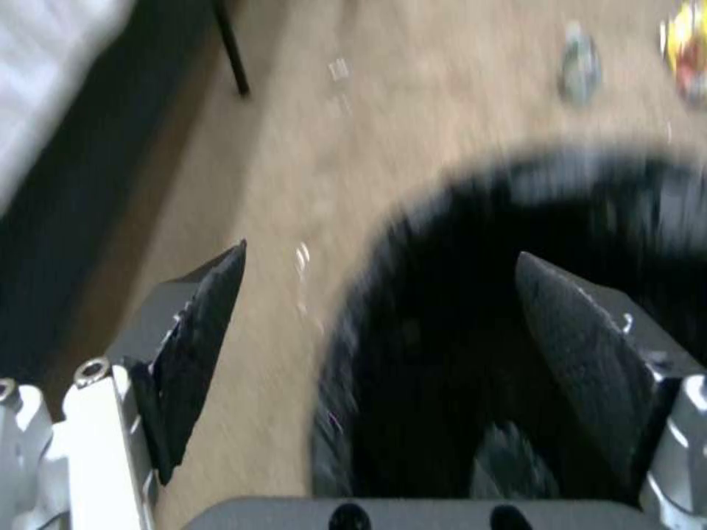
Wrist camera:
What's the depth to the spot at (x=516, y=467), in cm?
The spot at (x=516, y=467) sits about 38.5 cm away.
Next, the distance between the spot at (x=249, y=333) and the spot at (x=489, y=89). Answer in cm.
60.4 cm or so.
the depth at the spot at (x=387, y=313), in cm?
Around 23.4 cm.
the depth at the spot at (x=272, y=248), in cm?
61.2 cm.
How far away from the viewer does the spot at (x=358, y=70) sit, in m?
Depth: 0.830 m.
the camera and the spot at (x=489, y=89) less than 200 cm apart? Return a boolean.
True
